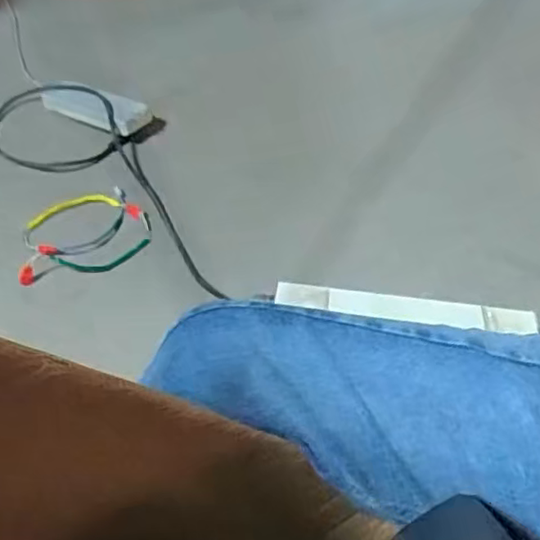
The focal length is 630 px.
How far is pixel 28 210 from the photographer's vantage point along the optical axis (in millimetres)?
977

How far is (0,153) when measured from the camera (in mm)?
1028

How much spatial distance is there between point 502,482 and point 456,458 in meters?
0.027

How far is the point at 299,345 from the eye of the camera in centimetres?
37.0

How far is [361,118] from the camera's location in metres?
1.510

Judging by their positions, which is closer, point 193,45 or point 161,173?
point 161,173

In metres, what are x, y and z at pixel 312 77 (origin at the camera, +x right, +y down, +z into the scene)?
(0.099, -0.444, 1.450)

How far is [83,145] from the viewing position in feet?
3.493

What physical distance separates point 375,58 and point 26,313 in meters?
1.022

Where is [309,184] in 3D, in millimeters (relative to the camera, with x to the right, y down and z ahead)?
(92, -199, 1462)

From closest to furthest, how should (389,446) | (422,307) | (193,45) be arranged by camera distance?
(389,446) < (422,307) < (193,45)

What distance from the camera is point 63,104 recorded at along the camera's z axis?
1.088 metres

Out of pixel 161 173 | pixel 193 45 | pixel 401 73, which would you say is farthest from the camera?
pixel 401 73

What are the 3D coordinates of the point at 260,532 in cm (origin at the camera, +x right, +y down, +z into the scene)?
(-0.7, 18.8, 44.6)

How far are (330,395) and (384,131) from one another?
128.5 centimetres

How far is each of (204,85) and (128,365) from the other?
2.324 feet

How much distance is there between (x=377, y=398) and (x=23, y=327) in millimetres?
655

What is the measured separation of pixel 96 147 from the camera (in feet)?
3.472

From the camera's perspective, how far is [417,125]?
62.76 inches

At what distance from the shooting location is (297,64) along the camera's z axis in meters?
1.429

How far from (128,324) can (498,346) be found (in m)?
0.641

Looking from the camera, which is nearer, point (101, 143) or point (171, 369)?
point (171, 369)

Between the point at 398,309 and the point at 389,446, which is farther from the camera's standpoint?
the point at 398,309
